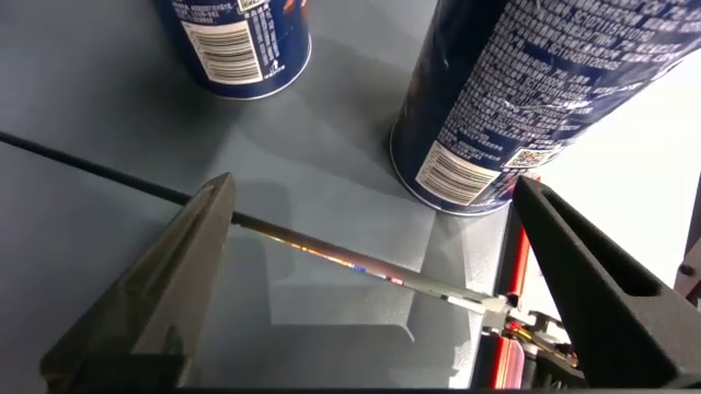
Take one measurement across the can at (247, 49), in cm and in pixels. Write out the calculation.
True size ≈ 6.3 cm
Edges: (176, 49), (310, 49)
Apparent size = 310 − 176 = 134 px
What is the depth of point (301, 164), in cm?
17.5
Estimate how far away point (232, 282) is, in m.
0.155
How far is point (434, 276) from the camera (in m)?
0.157
